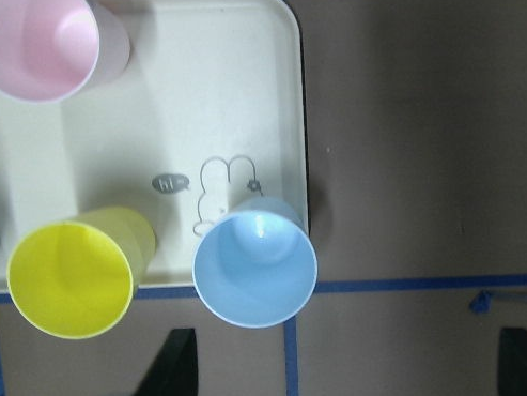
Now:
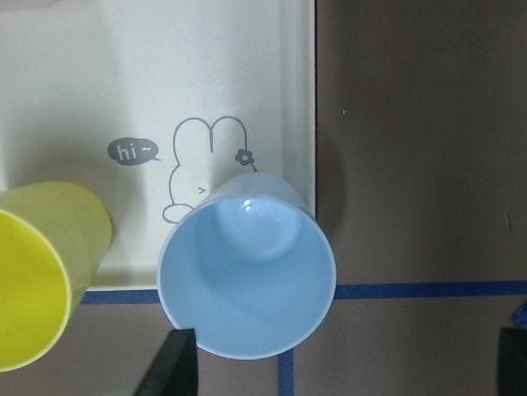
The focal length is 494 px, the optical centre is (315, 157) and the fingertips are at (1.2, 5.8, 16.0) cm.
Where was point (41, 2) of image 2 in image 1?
[106, 80]
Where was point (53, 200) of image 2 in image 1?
[117, 219]
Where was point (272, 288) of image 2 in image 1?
[276, 280]
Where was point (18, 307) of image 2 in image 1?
[93, 294]
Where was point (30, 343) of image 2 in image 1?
[101, 319]
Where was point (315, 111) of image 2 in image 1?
[306, 150]
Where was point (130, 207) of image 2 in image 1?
[169, 224]
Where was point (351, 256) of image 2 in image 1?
[338, 259]
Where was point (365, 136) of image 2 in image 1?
[344, 168]
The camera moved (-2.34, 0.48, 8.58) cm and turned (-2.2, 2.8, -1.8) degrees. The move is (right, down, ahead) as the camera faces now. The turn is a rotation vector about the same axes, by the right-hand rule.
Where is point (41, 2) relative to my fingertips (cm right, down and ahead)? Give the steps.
Same point in image 1: (106, 80)
Lens distortion: small
With the camera's turn undone = (106, 80) rotated by (2.2, -2.8, 1.8) degrees = (78, 51)
Parallax in y = 51 − 2 = 49 px
Pixels from centre = 51 − 157 = -106 px
Depth = (focal length × move down − pixels from centre × move ahead) ÷ parallax = (494 × 0.48 − (-106) × 8.58) ÷ 49 = (237.12 − (-909.48)) ÷ 49 = 1146.6 ÷ 49 = 23.4 cm
Right of the camera = (x − centre x) × depth ÷ focal length = (41 − 315) × 23.4 ÷ 494 = -13.0 cm
Down from the camera = (y − centre y) × depth ÷ focal length = (2 − 157) × 23.4 ÷ 494 = -7.3 cm
From the fingertips = (right, down, depth) − fingertips = (-13.0, -7.3, 23.4) − (1.2, 5.8, 16.0) = (-14.2, -13.1, 7.4) cm
Between the fingers? no
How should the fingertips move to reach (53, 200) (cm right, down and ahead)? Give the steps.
Same point in image 1: (117, 219)
Lens distortion: small
With the camera's turn undone = (117, 219) rotated by (2.2, -2.8, 1.8) degrees = (88, 194)
Parallax in x = 88 − 53 = 35 px
Pixels from centre = 88 − 315 = -227 px
Depth = (focal length × move right − pixels from centre × move ahead) ÷ parallax = (494 × (-2.34) − (-227) × 8.58) ÷ 35 = (-1155.96 − (-1947.66)) ÷ 35 = 791.7 ÷ 35 = 22.6 cm
Right of the camera = (x − centre x) × depth ÷ focal length = (53 − 315) × 22.6 ÷ 494 = -12.0 cm
Down from the camera = (y − centre y) × depth ÷ focal length = (200 − 157) × 22.6 ÷ 494 = 2.0 cm
From the fingertips = (right, down, depth) − fingertips = (-12.0, 2.0, 22.6) − (1.2, 5.8, 16.0) = (-13.2, -3.8, 6.6) cm
Between the fingers? no
